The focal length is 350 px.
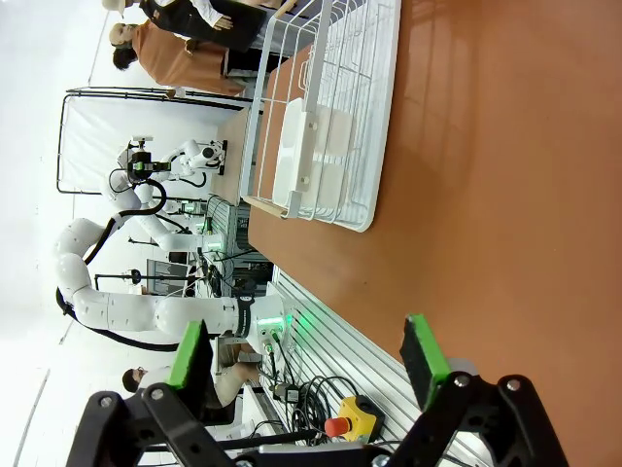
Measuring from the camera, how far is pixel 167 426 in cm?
9.8

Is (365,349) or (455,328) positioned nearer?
(455,328)

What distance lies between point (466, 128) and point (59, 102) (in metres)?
4.111

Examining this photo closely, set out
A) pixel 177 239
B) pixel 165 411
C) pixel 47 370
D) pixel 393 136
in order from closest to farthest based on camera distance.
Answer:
pixel 165 411
pixel 393 136
pixel 177 239
pixel 47 370

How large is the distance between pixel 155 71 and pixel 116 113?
59.77 inches

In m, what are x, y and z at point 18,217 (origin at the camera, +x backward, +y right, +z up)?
(-2.962, -3.277, 0.252)

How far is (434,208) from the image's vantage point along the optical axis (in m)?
0.435

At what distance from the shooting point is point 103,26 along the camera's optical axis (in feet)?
9.541

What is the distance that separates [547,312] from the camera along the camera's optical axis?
0.274 m

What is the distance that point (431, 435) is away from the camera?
9.4cm

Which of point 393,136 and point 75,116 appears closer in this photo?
point 393,136

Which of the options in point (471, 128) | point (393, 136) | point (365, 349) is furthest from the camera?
point (365, 349)

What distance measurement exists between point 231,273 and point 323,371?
1410mm

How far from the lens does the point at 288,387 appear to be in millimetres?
950

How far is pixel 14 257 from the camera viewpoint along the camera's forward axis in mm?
2994

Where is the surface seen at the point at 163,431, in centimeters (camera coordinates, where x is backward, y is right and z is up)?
(-9.7, -4.9, -6.3)

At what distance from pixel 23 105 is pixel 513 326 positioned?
446.5cm

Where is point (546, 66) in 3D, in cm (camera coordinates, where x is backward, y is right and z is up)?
(-27.5, 24.4, 18.0)

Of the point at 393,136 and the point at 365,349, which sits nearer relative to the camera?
the point at 393,136

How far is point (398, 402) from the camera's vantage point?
592 millimetres

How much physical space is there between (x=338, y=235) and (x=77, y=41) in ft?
13.349

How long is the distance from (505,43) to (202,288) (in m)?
2.698

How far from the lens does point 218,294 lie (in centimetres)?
221.7
